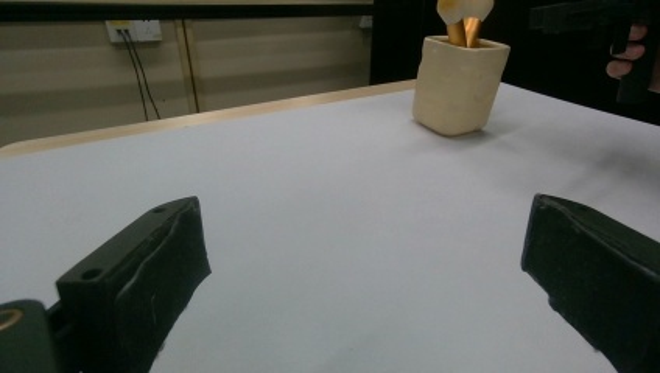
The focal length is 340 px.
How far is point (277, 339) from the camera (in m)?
0.19
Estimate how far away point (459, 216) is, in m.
0.29
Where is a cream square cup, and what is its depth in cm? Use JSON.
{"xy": [459, 73], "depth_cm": 38.3}
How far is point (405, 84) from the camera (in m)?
0.69
